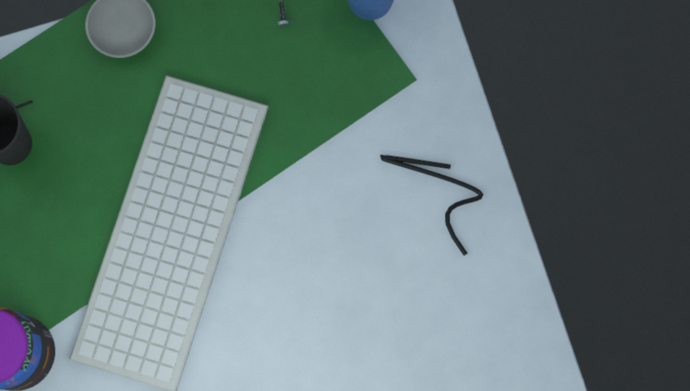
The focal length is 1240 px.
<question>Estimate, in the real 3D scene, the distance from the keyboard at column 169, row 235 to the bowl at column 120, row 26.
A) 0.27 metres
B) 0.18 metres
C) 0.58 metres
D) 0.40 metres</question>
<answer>A</answer>
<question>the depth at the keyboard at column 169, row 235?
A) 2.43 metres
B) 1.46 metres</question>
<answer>B</answer>
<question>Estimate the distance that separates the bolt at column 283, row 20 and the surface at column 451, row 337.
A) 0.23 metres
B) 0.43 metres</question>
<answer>B</answer>
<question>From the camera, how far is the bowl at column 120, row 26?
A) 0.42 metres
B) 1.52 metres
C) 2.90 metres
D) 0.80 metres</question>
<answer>B</answer>
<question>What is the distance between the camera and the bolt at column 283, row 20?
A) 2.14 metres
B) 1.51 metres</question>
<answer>B</answer>
